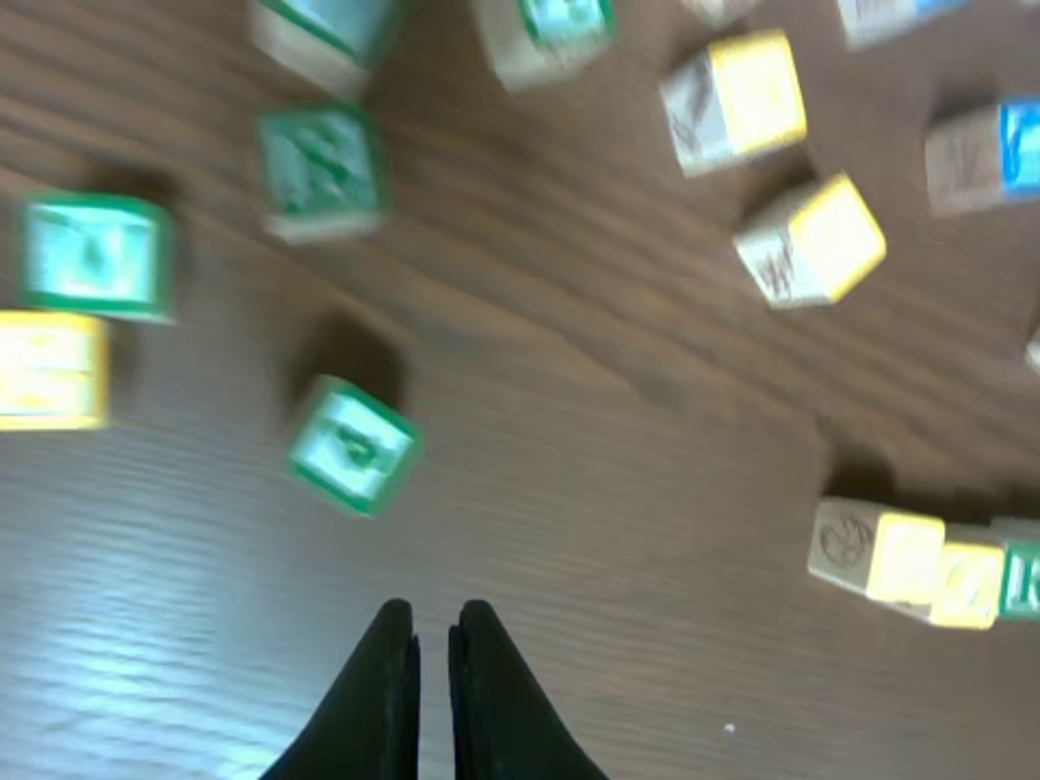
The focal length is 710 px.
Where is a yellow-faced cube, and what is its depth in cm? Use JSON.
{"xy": [27, 356], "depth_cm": 18.1}
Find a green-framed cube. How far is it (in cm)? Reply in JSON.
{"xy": [100, 237], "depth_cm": 18.4}
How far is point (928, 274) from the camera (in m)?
0.284
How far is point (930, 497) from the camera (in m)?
0.290
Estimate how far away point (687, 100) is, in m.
0.241
